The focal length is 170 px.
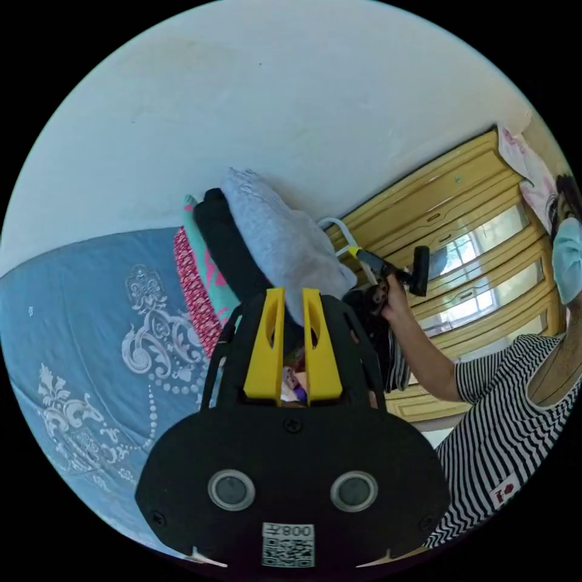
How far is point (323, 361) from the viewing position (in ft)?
0.24

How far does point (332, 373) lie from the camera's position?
6.9 centimetres

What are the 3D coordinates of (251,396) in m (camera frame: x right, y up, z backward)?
(-0.017, -0.041, -0.062)

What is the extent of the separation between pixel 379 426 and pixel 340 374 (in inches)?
1.11

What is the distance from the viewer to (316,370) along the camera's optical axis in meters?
0.07

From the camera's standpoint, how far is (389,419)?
0.05m

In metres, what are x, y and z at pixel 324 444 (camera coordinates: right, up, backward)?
(0.010, -0.047, -0.041)

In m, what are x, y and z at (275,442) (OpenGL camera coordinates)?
(-0.005, -0.046, -0.042)

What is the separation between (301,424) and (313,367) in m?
0.03

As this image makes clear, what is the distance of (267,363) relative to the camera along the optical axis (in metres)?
0.07

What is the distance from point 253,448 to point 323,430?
0.077 feet

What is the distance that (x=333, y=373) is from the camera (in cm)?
6.9

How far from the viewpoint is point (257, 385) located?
6.4 cm

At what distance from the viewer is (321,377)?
68 millimetres

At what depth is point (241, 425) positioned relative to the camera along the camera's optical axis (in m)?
0.05
